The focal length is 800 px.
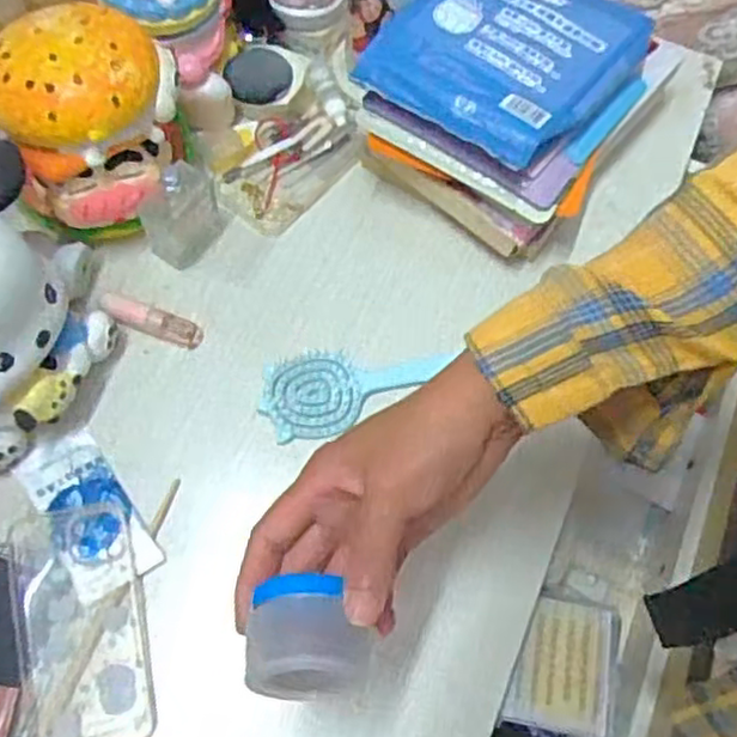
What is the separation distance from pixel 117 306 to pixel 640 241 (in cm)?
39.8

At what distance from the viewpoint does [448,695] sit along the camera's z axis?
20.98 inches

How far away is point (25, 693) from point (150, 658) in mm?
77

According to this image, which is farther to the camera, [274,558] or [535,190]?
[535,190]

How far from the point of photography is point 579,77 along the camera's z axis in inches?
23.12

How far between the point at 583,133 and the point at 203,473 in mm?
376

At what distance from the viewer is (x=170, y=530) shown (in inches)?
21.84

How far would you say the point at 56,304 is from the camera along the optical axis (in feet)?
1.70

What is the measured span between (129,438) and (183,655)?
15.4cm

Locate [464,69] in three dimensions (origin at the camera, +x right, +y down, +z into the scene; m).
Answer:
(0.072, -0.222, 0.588)

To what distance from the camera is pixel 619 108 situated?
62.6 centimetres

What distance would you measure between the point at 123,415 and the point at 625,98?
1.503 feet

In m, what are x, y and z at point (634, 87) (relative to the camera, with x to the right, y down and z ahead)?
(0.215, -0.227, 0.642)

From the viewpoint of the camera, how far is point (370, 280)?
2.179ft

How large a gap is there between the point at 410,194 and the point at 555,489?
0.870ft

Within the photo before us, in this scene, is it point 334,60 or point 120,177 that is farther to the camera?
point 334,60

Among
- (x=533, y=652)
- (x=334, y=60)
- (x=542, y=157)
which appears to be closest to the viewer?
(x=542, y=157)

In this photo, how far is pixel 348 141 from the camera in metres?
0.68

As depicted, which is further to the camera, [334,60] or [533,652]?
[334,60]

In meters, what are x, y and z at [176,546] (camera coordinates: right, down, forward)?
(-0.131, 0.121, 0.550)

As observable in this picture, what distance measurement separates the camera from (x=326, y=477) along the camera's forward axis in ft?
1.22

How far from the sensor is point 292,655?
13.02 inches

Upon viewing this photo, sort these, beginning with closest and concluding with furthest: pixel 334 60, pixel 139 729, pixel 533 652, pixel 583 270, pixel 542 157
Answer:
pixel 583 270
pixel 139 729
pixel 542 157
pixel 533 652
pixel 334 60
